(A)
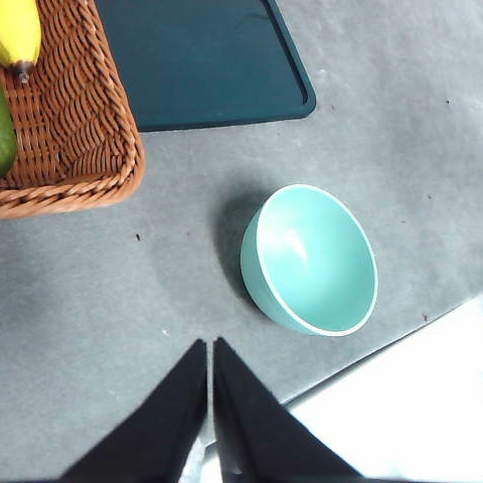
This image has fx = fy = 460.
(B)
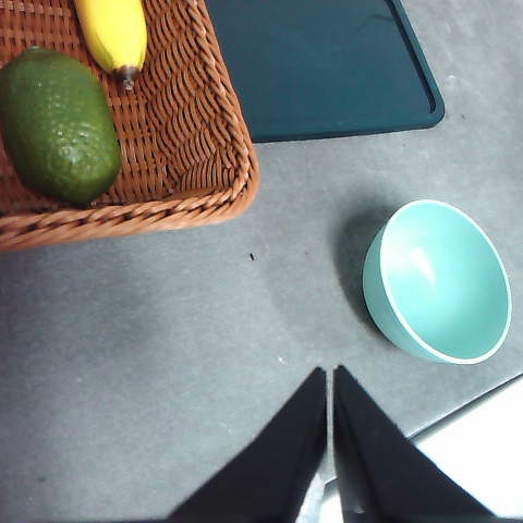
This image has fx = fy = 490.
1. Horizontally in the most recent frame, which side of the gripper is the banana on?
left
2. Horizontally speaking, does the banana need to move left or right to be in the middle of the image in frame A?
right
